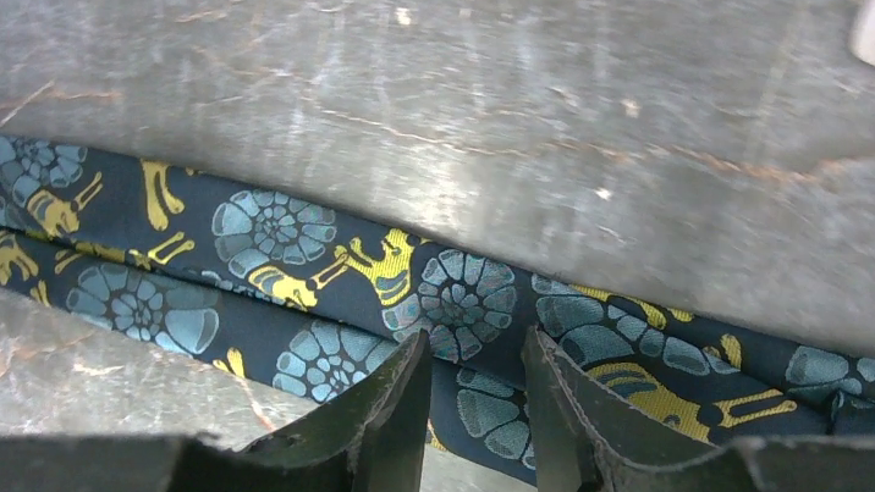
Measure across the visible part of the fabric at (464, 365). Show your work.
Physical size: about 6.0 cm
Opposite edges: (442, 447), (493, 260)
Apparent size = sqrt((493 - 442)^2 + (447 - 260)^2) = 194 px
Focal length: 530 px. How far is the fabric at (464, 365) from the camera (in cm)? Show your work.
Distance from the camera = focal length * physical size / apparent size = 530 * 6.0 / 194 = 16.4 cm
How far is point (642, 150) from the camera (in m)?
0.143
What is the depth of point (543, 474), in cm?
11.9
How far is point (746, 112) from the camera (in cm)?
13.6
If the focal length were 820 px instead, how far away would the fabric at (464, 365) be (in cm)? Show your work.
Distance from the camera = focal length * physical size / apparent size = 820 * 6.0 / 194 = 25.4 cm
